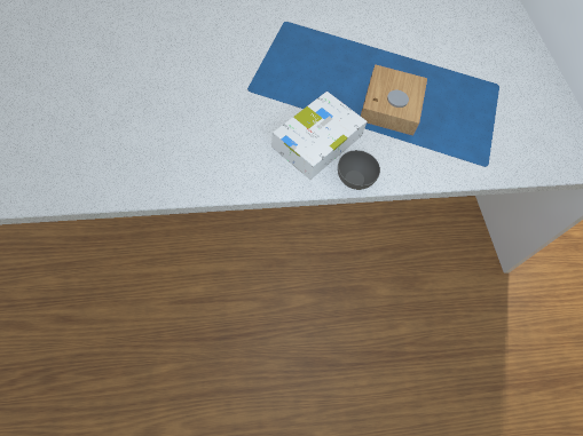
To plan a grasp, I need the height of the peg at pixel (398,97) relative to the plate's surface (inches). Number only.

0.3

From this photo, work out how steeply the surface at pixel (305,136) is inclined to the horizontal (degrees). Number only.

0

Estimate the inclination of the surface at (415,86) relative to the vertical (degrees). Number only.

90

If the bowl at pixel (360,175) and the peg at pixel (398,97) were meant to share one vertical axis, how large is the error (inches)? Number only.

9.5

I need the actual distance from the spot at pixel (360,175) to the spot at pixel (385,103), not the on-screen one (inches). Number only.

8.1

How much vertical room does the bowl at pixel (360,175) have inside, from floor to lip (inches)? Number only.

1.9

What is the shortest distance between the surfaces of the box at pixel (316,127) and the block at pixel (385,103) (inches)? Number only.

1.3

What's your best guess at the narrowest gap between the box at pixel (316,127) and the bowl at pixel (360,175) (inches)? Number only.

0.8

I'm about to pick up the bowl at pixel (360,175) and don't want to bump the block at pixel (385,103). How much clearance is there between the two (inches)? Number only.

5.1

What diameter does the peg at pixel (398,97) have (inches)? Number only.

2.1

